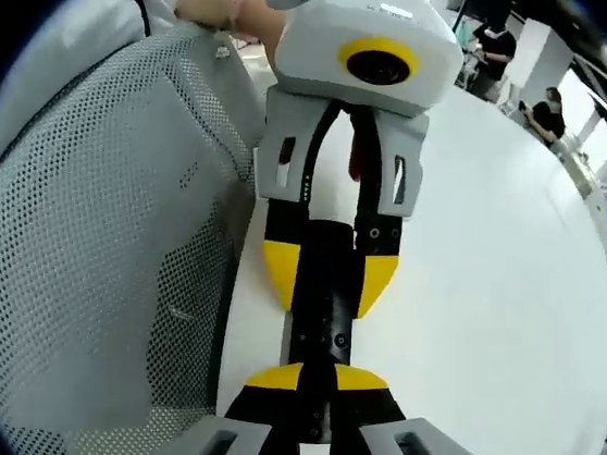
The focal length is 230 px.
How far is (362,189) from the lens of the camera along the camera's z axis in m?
0.129

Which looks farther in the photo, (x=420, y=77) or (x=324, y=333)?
(x=324, y=333)

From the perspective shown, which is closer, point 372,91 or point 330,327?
point 372,91

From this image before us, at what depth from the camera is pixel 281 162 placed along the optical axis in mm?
118

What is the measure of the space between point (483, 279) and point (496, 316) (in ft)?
0.128

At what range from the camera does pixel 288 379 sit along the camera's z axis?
0.263ft

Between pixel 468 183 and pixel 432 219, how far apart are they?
0.109 meters

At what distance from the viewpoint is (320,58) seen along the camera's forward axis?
7.1 centimetres

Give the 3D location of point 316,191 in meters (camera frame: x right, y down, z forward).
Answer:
(0.011, -0.032, 0.201)

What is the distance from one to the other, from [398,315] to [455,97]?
24.27 inches

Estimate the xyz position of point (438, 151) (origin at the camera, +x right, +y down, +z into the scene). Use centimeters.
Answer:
(18.2, -10.9, 26.4)

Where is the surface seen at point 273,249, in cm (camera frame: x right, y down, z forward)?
(-1.6, 1.2, 12.0)

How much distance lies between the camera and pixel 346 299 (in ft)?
0.432

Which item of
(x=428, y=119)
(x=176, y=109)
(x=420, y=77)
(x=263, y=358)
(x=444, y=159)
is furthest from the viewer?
(x=444, y=159)

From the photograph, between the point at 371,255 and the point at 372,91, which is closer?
the point at 372,91

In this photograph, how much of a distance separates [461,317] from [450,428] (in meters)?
0.095

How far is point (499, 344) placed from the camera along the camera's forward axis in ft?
0.425

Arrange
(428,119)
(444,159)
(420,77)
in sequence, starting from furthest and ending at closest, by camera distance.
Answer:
1. (444,159)
2. (428,119)
3. (420,77)

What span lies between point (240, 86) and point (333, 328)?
0.241 meters

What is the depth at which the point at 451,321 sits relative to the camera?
0.143 metres

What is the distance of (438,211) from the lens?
0.664ft

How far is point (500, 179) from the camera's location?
26.2 cm

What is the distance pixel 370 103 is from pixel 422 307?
14.4 cm
